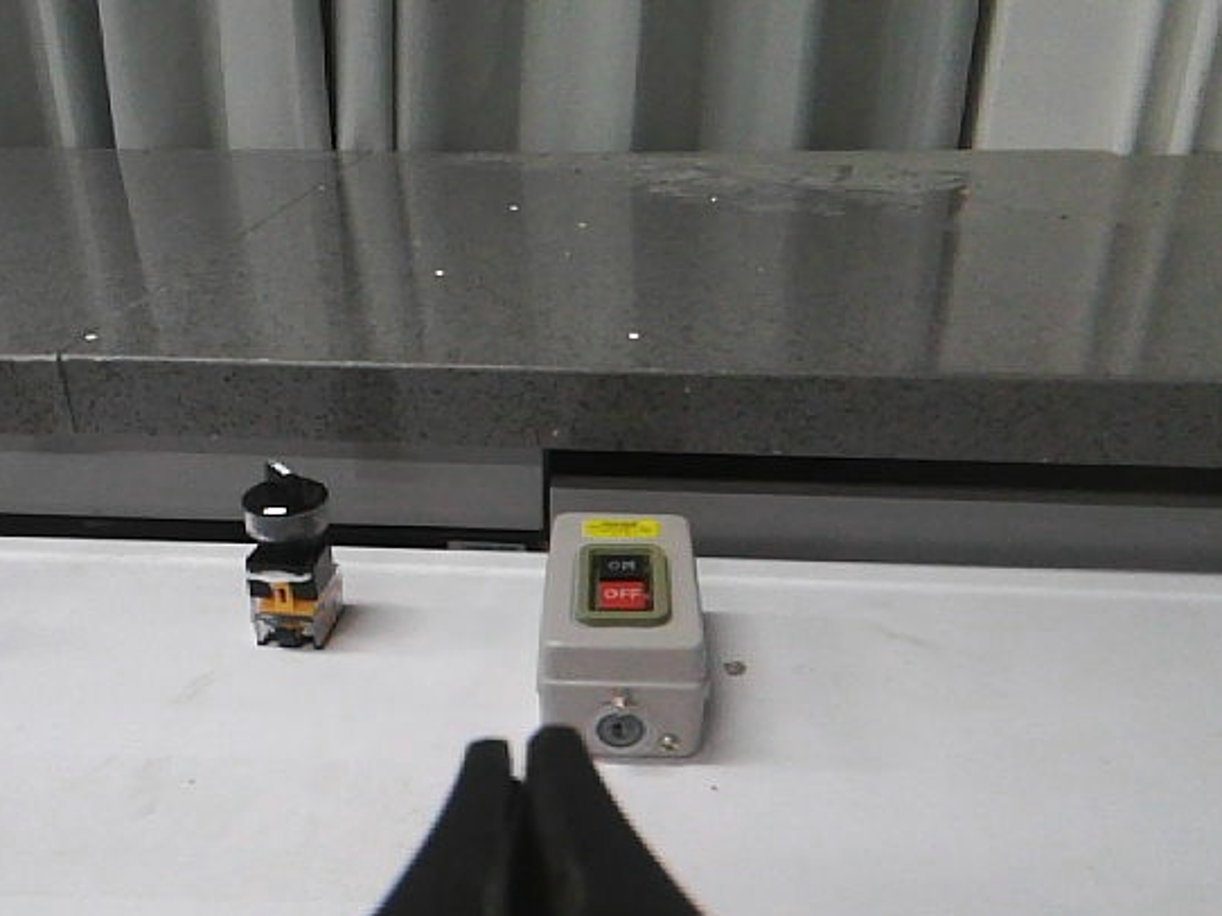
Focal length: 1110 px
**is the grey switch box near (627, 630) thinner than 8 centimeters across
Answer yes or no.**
Yes.

